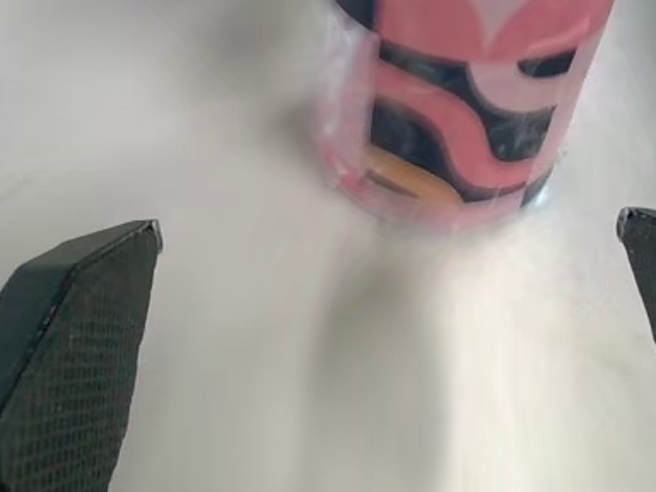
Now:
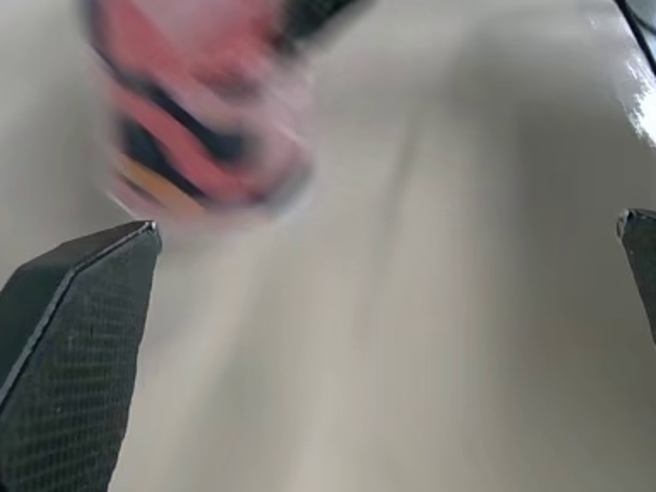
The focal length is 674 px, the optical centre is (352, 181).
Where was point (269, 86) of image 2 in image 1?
moved
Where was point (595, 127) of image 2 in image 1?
out of view
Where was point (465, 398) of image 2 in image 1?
out of view
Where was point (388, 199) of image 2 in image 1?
hidden
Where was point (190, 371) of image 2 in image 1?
[329, 265]
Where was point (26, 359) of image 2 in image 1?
on the gripper
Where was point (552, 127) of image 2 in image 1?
out of view
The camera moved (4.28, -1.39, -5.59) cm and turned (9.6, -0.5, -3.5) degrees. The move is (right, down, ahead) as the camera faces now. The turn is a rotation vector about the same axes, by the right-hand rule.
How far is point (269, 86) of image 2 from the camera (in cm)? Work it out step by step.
Match in image 1: it moved, so can't triangulate
Depth by eye ≈ 18.0 cm
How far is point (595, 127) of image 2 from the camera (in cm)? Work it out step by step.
Match in image 1: out of view, so can't triangulate
Depth by eye ≈ 32.8 cm
